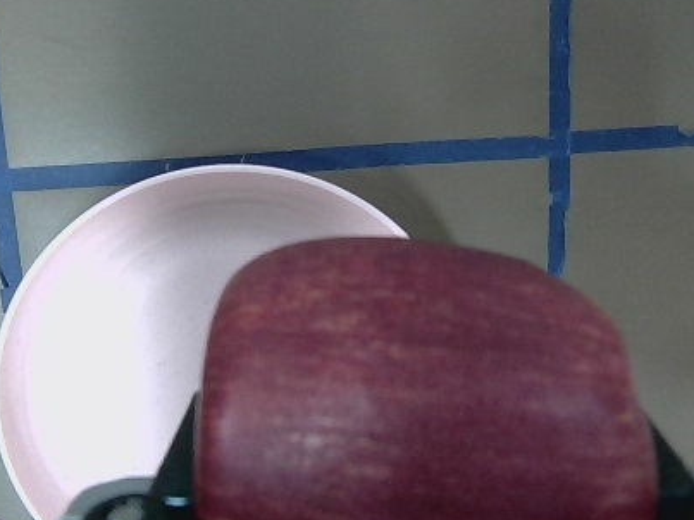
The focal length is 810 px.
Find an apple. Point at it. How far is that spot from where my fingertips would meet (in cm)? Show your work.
Where the fingertips would meet: at (407, 428), depth: about 15.9 cm
Apple: at (426, 464), depth: about 10.6 cm
Ahead = object depth - fingertip depth = 10.6 - 15.9 = -5.3 cm
Right of the fingertips: about -0.1 cm
Down from the fingertips: about -0.8 cm
Straight-line distance = sqrt(ahead^2 + right^2 + down^2) = sqrt((-5.3)^2 + (-0.1)^2 + (-0.8)^2) = 5.4 cm
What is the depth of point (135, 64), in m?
0.33
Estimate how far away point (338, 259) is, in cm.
12.8
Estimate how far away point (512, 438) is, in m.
0.11
